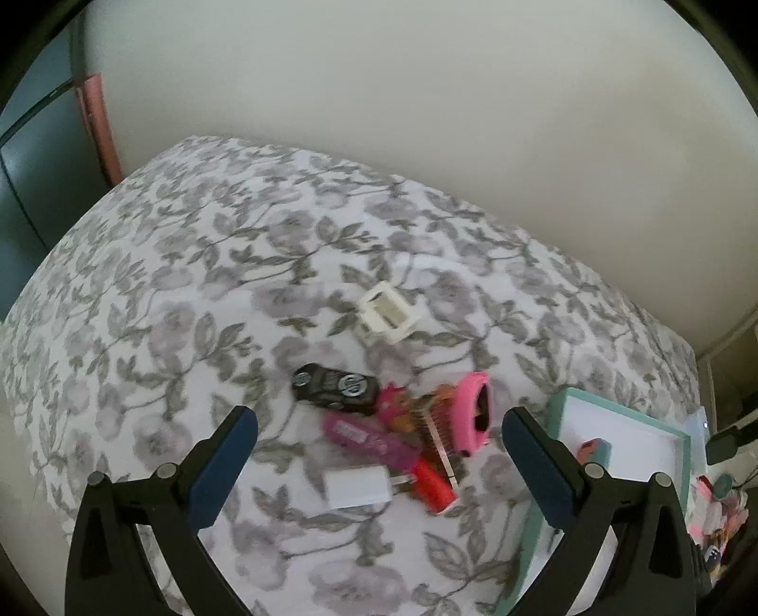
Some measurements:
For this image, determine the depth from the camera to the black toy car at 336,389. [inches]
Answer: Roughly 8.6 inches.
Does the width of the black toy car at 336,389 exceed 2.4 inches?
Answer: Nope.
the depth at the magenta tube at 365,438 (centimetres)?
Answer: Roughly 20.6 centimetres.
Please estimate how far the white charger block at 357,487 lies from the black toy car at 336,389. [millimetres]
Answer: Roughly 77 millimetres.
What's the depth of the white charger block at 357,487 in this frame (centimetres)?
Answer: Roughly 17.0 centimetres.
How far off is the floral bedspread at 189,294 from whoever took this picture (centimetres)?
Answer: Roughly 27.6 centimetres.
